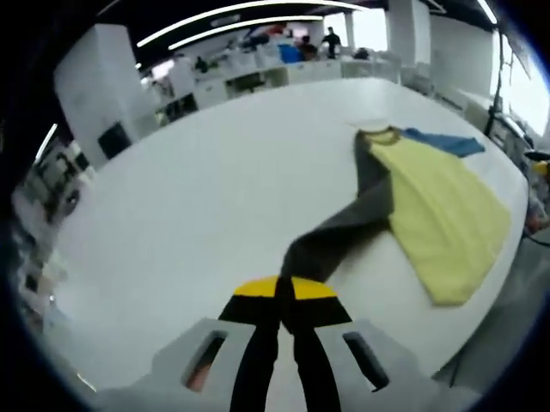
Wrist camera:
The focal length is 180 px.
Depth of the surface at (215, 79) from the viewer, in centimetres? 178.6 centimetres.
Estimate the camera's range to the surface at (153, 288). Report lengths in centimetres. 22.7 centimetres.
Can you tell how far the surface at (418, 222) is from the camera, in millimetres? 238 millimetres.
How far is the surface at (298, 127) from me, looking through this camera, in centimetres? 49.6 centimetres.
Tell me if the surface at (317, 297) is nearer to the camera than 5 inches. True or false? True.
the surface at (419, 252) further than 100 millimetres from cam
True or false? True.
